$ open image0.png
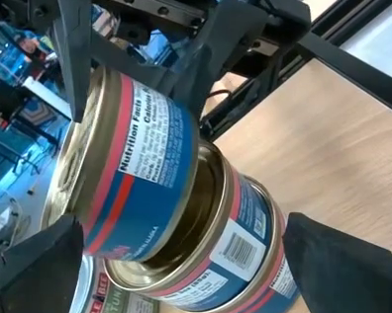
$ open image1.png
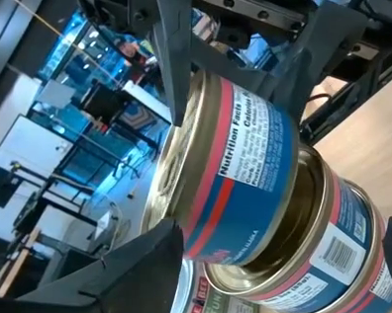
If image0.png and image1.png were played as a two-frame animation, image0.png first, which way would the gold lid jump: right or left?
right
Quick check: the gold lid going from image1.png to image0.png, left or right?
left
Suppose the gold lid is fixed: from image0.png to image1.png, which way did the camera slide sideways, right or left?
left
